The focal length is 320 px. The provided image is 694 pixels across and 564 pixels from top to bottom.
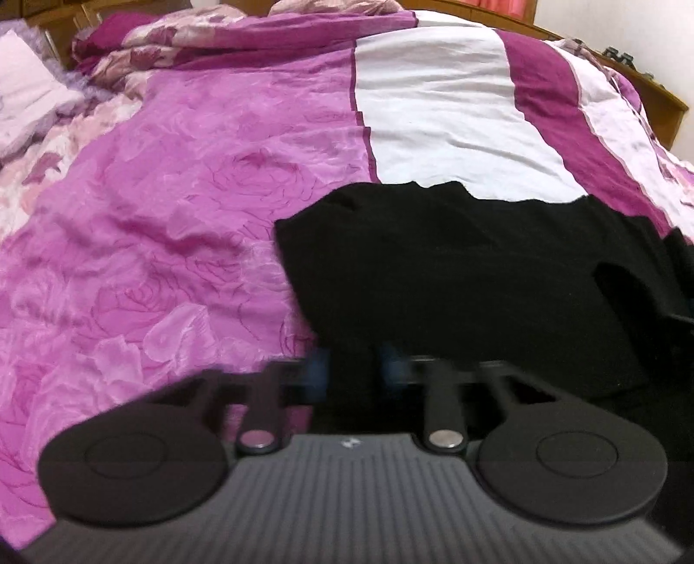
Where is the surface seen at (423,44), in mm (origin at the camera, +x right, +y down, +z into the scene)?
(129, -407, 479)

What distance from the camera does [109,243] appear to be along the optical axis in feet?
0.620

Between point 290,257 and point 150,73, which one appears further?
point 150,73

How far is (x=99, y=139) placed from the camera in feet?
1.079

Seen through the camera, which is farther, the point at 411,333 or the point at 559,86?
the point at 559,86

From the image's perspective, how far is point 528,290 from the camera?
177 mm

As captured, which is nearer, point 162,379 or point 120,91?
point 162,379

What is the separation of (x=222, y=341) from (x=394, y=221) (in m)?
0.138

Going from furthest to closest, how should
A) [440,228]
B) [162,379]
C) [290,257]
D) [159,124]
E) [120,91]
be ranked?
[120,91], [159,124], [440,228], [290,257], [162,379]

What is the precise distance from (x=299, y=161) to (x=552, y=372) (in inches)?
10.69

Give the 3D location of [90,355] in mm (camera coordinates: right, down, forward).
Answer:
(-152, 52, 136)

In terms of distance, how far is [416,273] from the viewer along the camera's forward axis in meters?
0.184

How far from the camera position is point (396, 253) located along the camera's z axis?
0.194m

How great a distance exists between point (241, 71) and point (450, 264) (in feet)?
1.824

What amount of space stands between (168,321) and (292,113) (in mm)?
314

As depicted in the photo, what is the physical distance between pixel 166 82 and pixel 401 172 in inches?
17.68

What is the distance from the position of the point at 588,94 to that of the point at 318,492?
795 mm

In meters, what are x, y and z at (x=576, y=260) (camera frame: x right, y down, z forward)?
(0.182, -0.005, 0.216)

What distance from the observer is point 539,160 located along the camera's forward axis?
14.24 inches

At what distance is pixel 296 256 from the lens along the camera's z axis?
0.640 feet

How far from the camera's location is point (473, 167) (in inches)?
12.87

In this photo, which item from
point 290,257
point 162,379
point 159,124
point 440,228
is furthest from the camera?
point 159,124

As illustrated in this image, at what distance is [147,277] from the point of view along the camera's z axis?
0.182 m
